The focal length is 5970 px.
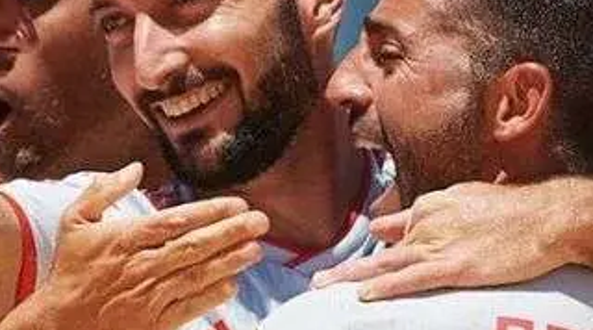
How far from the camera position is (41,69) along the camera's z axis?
12.4 metres

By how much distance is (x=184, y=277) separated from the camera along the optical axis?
9201mm

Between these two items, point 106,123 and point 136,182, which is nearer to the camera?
point 136,182

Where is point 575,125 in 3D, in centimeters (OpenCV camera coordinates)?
(46, -7, 986)

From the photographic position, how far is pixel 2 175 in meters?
12.7

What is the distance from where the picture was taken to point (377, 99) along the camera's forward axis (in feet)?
32.7

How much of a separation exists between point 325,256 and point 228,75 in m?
0.40

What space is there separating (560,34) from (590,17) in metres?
0.08

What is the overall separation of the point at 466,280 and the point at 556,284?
237 mm

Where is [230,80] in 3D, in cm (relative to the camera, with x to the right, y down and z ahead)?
(-13, -16, 1136)

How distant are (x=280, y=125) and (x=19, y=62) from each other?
0.98m

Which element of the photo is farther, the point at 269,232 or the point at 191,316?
the point at 269,232

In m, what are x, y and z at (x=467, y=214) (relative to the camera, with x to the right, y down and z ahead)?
(0.27, 0.08, 9.50)

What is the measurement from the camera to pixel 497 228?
9445 mm

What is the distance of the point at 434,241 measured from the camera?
9.45 metres

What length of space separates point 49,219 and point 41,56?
1889mm

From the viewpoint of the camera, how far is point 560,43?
982 cm

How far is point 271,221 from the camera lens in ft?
37.5

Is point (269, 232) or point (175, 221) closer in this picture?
point (175, 221)

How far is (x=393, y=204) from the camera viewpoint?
10888 millimetres

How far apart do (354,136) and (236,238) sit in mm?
1835
